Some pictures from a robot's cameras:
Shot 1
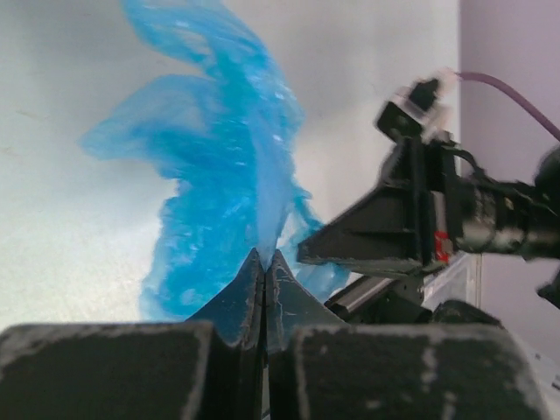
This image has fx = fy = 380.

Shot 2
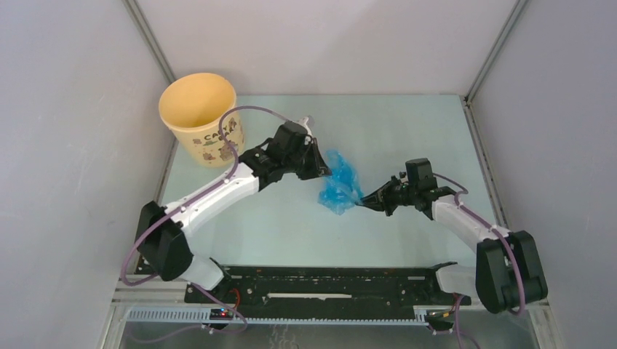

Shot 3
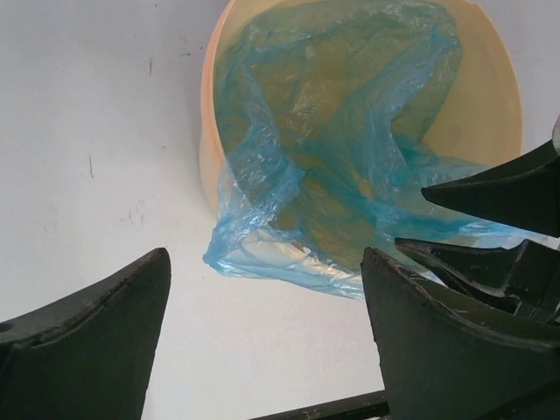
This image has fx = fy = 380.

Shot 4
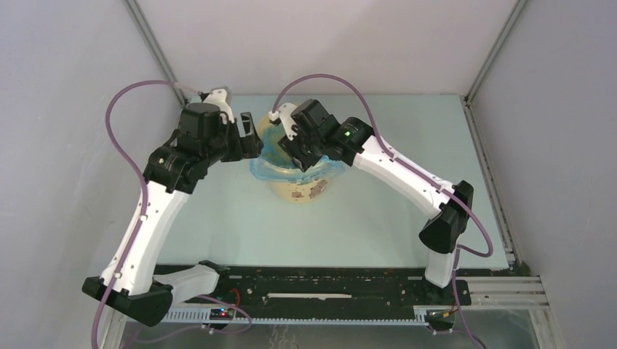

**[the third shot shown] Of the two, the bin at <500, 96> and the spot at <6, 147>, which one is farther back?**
the spot at <6, 147>

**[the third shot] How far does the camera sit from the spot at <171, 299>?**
17.2 in

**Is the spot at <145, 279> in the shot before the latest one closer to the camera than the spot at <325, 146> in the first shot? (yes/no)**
yes

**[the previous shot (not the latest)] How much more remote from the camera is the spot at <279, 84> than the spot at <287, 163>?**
3.6 in

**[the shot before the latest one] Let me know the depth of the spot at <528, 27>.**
24.8 in

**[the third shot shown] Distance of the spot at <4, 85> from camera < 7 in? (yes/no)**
no

